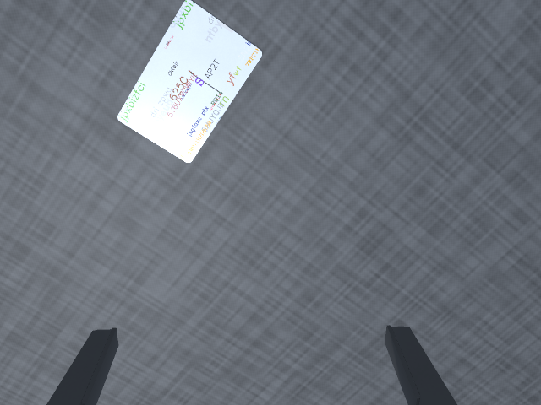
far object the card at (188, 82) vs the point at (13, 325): point at (13, 325)
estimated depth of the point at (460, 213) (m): 0.341
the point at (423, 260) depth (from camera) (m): 0.356
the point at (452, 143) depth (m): 0.321
